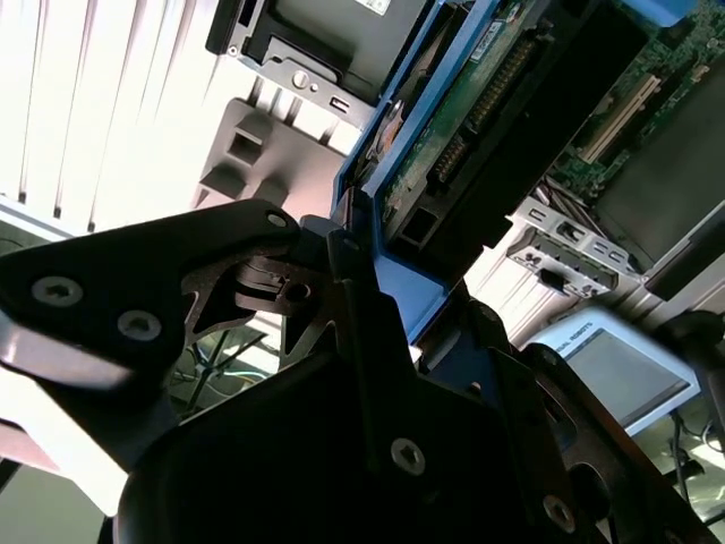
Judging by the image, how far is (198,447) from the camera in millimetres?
61

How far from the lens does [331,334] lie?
0.097 meters

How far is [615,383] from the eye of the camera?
0.572 m

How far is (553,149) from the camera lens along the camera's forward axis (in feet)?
0.369

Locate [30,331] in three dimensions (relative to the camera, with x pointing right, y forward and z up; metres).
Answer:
(-0.046, 0.062, -0.009)

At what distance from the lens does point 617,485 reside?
9.5cm

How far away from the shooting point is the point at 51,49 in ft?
1.386

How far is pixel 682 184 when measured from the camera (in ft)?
1.168

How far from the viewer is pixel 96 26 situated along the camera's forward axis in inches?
16.11

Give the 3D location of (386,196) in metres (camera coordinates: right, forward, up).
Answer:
(0.009, 0.154, 0.025)

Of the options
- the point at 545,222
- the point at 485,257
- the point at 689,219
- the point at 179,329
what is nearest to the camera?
the point at 179,329

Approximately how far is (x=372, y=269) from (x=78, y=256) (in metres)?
0.063

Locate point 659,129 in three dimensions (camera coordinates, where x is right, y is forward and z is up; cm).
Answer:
(27.5, 40.8, 12.9)

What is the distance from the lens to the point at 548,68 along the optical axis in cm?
10.3

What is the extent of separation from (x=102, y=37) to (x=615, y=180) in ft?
1.671

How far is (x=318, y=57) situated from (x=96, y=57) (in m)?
0.291

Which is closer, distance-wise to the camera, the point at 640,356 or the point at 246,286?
the point at 246,286

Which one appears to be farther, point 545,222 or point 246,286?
point 545,222

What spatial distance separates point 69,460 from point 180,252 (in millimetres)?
39

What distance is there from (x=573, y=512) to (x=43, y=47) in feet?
1.792

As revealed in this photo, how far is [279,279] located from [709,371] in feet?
1.929

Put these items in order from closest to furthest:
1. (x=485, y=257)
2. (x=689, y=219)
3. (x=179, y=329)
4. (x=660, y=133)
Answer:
(x=179, y=329), (x=689, y=219), (x=660, y=133), (x=485, y=257)
